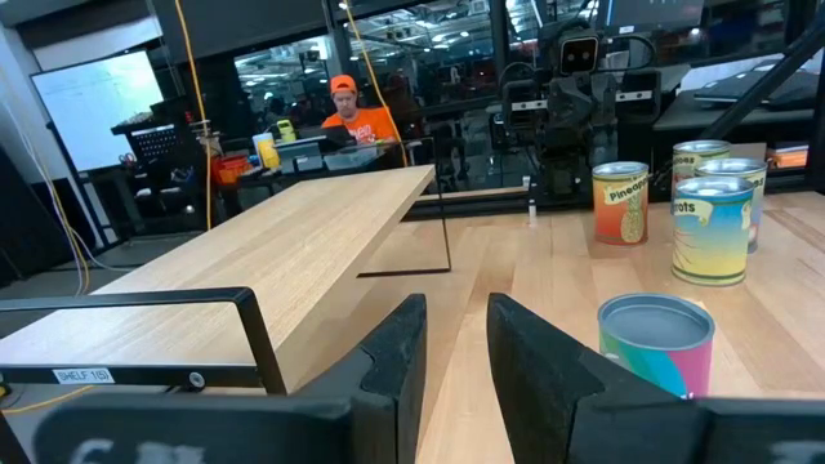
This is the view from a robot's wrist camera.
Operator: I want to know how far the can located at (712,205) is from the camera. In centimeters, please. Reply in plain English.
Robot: The distance from the camera to the can located at (712,205) comes out to 40.4 cm.
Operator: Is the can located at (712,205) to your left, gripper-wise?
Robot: no
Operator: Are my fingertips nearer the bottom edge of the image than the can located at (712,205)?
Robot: Yes.
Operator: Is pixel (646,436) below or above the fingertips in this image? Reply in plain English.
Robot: Pixel (646,436) appears below the fingertips in the image.
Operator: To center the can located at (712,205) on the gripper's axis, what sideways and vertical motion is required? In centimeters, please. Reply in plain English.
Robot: To line the gripper up with the can located at (712,205) in its own frame, it should move 27.8 cm right and 5.4 cm down.
